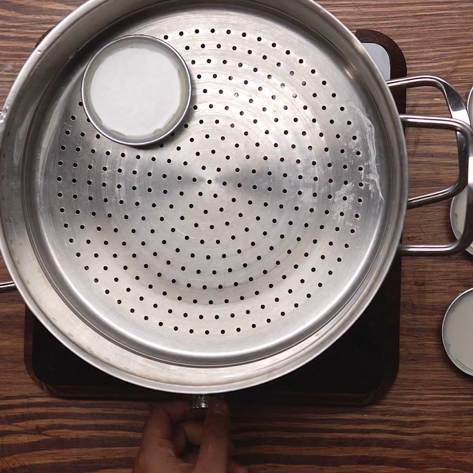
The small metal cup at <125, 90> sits 51.5 cm from the camera.
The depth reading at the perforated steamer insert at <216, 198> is 52.1 cm.
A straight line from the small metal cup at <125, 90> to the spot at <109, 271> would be 12.5 cm long.
